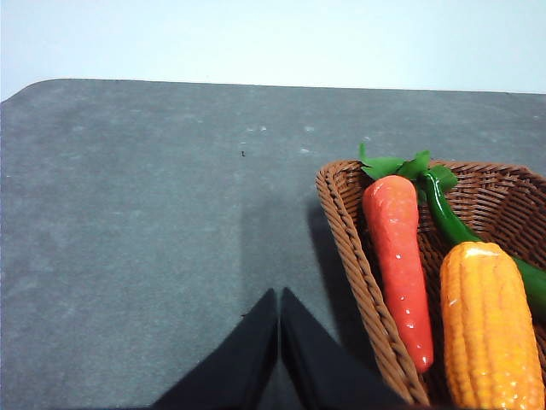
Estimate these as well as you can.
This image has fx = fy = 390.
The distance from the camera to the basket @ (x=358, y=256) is 22.6 cm.
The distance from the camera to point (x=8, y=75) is 67.0 cm.
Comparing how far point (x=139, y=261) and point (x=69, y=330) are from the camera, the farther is point (x=139, y=261).
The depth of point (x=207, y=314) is 26.8 cm.
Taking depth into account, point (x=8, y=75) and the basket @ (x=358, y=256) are 73.0 cm apart.
